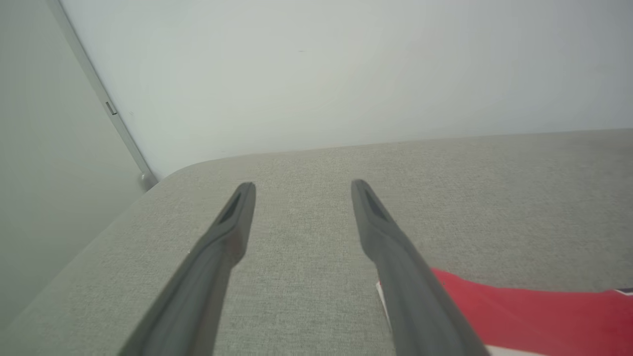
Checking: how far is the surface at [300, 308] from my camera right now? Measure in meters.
~0.196 m.
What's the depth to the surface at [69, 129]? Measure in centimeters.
~55.5 cm.
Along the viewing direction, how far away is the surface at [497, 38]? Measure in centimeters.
~47.8 cm.
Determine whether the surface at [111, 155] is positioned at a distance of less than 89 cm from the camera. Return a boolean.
True
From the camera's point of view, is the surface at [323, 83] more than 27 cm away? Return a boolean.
True
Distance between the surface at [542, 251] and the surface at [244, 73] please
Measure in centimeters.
~61.3 cm.
